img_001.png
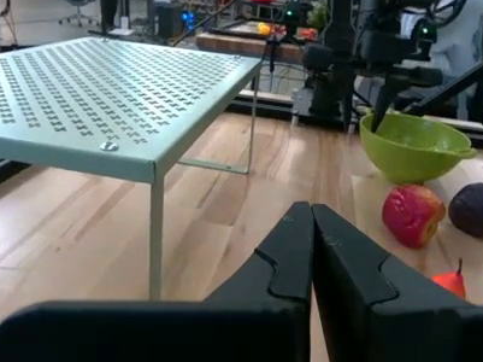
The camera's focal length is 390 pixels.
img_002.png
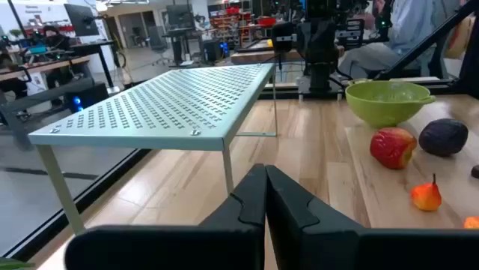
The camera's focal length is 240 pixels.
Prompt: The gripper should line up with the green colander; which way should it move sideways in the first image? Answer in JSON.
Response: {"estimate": "right"}

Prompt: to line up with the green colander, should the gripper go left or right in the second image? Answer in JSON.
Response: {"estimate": "right"}

